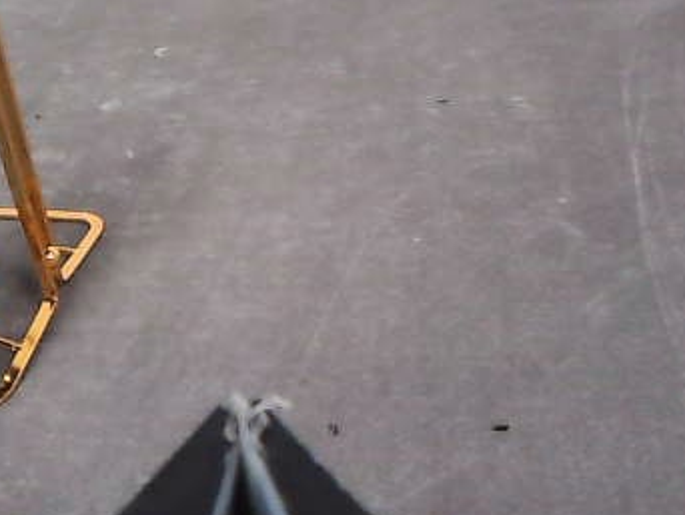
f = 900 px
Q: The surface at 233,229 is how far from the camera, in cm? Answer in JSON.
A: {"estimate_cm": 39.0}
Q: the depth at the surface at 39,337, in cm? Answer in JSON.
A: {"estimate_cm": 32.5}
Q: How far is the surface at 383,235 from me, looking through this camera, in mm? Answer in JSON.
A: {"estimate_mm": 383}
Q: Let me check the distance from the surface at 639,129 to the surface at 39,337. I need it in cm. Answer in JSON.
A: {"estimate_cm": 30.0}
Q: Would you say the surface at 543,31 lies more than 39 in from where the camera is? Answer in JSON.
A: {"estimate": false}
